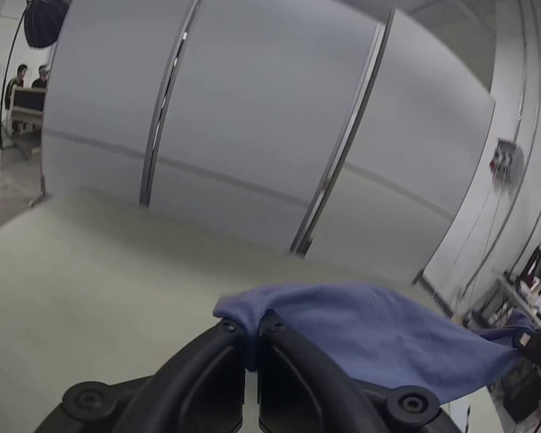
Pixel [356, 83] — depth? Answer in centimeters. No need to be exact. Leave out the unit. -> 104
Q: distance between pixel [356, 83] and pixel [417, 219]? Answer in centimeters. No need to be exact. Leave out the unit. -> 101
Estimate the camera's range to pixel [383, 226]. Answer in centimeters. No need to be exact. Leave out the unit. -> 141
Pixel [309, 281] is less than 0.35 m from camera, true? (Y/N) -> N.
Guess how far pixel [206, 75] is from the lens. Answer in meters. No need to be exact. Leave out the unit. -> 0.98
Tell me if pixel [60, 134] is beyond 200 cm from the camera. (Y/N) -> N.
